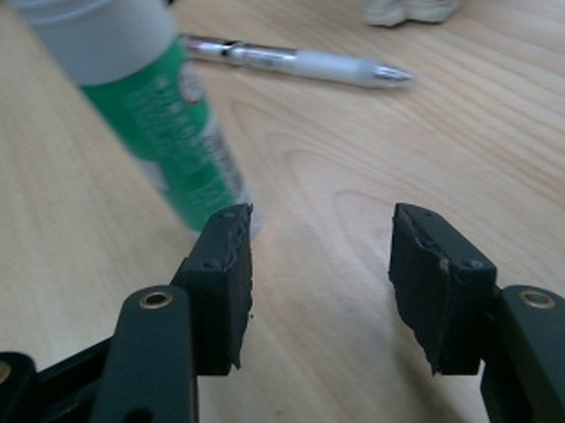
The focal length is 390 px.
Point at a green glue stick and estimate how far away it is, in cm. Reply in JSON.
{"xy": [110, 39], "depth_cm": 7.3}
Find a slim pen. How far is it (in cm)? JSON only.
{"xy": [357, 71], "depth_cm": 16.3}
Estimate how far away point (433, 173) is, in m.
0.134
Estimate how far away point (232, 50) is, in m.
0.192
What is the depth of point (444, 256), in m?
0.072
